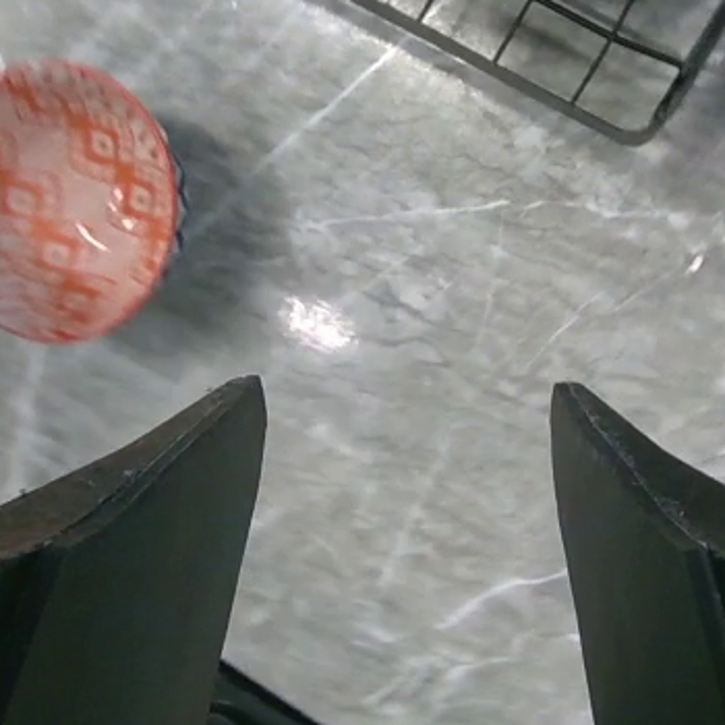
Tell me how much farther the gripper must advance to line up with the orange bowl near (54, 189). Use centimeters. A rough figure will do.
20
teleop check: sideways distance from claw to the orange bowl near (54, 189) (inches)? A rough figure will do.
left 7
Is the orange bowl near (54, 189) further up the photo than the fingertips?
yes
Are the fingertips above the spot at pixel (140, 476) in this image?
yes
